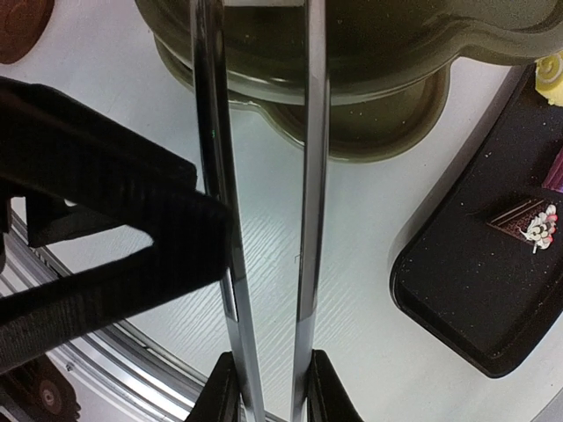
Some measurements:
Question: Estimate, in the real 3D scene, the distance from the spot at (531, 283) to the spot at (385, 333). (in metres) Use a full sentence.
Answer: The real-world distance between the spot at (531, 283) and the spot at (385, 333) is approximately 0.186 m.

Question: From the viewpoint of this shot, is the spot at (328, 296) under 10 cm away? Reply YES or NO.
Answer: NO

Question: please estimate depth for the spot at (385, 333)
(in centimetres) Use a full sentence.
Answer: The spot at (385, 333) sits 25.8 cm from the camera.

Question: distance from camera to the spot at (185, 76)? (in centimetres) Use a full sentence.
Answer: The spot at (185, 76) sits 20.8 cm from the camera.

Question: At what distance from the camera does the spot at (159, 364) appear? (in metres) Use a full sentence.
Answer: The range from the camera to the spot at (159, 364) is 0.269 m.

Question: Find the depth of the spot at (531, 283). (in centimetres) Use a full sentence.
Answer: The estimated depth of the spot at (531, 283) from the camera is 24.7 cm.

